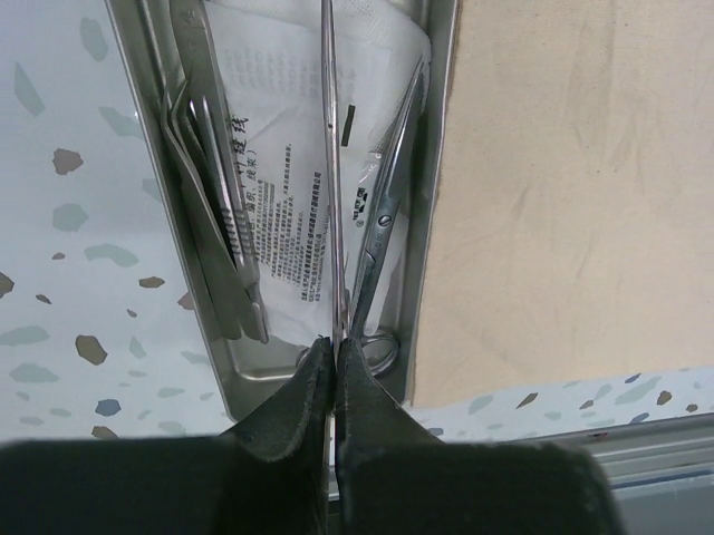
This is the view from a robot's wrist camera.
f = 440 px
The camera is separated from the plain beige cloth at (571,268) by 0.21 metres.
The side-to-side move that centers the gripper on the white printed packet is 0.02 metres to the left.
I need to move sideways to line up with the plain beige cloth, and the move is 0.11 metres to the right.
The forward distance from the fingertips along the tool axis to the white printed packet is 0.06 metres.
